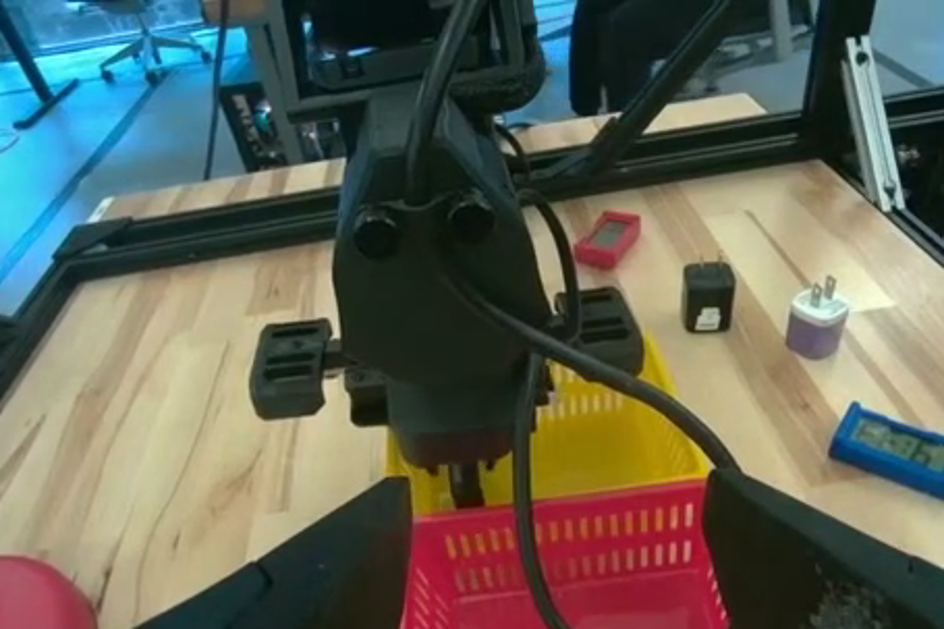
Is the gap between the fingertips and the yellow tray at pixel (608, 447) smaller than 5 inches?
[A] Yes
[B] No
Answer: [B] No
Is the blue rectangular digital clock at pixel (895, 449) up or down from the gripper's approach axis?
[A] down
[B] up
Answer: [A] down
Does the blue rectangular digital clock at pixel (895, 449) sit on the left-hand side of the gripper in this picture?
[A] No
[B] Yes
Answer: [A] No
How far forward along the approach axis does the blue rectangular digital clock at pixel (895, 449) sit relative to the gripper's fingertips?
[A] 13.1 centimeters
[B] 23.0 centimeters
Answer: [B] 23.0 centimeters
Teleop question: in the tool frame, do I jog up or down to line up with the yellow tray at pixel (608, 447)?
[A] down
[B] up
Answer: [A] down
